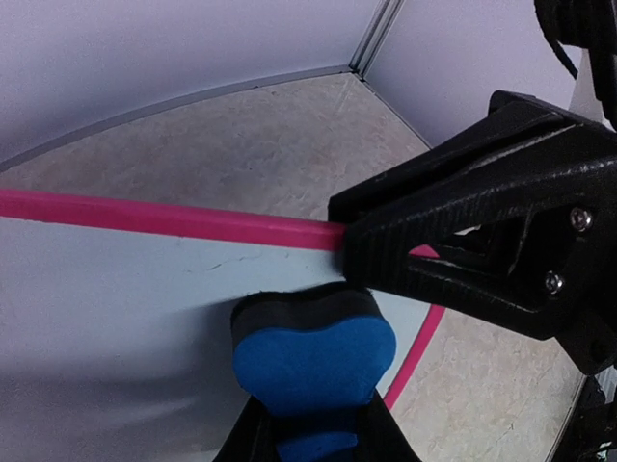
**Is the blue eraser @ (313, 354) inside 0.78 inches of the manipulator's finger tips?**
nope

